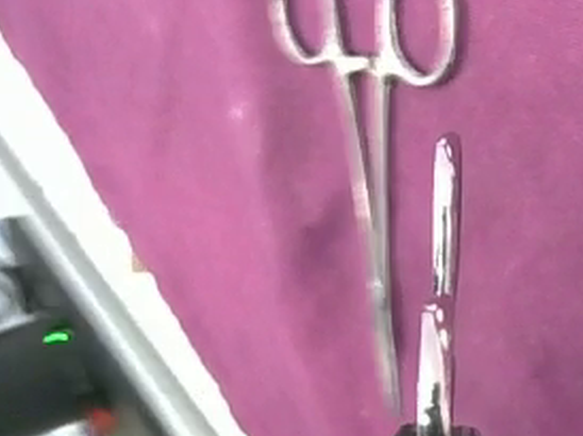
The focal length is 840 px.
Taking the spot at (362, 366) as the reference, the spot at (3, 22) is farther away by 20 cm.
The distance from the camera to the spot at (362, 339) is 24 cm.
Compared with the spot at (326, 290), the spot at (43, 86) is farther from the lens by 17 cm.
The spot at (503, 347) has a depth from the camera of 19 cm.
Along the camera's viewing axis, the spot at (11, 388) is 46 cm out.
From the spot at (3, 22) to the spot at (326, 290) it is 27 cm.
